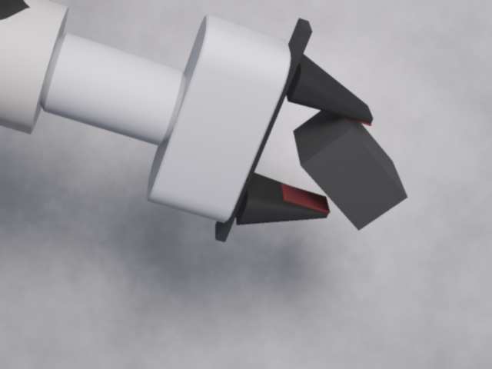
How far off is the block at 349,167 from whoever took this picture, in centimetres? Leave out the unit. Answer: 44.4
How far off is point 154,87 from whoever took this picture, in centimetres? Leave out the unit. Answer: 42.4
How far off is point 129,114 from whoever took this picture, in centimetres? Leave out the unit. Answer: 42.4
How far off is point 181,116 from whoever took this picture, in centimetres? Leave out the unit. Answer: 42.3
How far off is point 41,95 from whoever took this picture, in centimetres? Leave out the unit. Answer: 42.1
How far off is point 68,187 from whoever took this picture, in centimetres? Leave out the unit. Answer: 72.0
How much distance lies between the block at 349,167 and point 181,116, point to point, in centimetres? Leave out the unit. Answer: 9.1
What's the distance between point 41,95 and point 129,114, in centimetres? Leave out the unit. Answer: 4.4
